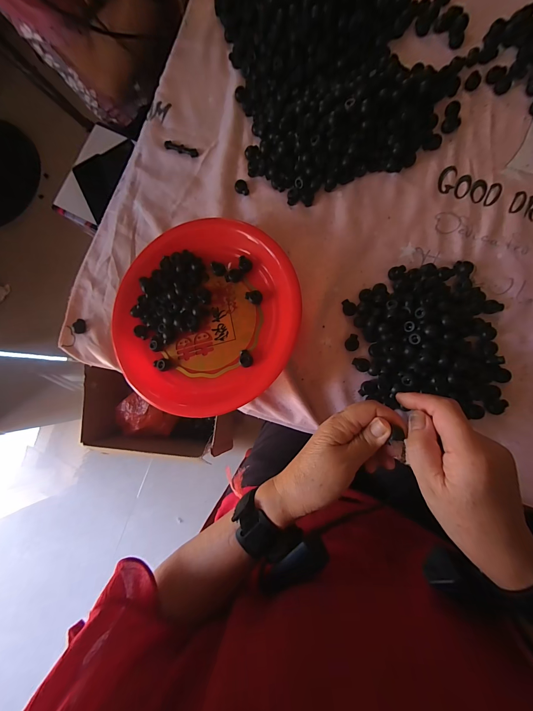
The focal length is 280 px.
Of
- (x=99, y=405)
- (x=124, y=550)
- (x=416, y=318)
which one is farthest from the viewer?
(x=124, y=550)

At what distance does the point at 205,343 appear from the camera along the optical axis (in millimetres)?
384

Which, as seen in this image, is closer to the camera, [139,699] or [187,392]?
[139,699]

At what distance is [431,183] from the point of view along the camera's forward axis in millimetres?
384

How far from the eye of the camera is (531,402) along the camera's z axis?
35.4 centimetres

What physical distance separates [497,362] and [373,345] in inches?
5.79

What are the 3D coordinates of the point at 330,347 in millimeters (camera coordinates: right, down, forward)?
(87, -10, 388)

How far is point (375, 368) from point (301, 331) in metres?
0.109

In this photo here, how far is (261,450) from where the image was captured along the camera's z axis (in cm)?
47.1

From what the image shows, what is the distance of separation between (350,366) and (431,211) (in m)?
0.233

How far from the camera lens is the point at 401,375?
0.357 metres

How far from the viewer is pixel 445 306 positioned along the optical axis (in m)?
0.351

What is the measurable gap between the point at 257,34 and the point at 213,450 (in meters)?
0.768

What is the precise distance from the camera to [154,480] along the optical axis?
889 mm

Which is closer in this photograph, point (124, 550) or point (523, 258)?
point (523, 258)

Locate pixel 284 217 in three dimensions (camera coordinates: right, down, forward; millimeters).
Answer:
(25, -197, 405)

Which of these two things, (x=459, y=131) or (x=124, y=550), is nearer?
(x=459, y=131)

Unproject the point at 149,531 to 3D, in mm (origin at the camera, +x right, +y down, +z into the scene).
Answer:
(-363, 545, 878)

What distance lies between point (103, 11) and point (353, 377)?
2.204ft

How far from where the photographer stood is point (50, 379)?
124.9 cm

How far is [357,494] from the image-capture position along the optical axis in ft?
1.347

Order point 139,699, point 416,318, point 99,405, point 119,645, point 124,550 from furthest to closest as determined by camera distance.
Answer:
point 124,550 → point 99,405 → point 416,318 → point 119,645 → point 139,699

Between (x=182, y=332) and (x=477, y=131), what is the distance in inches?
18.97
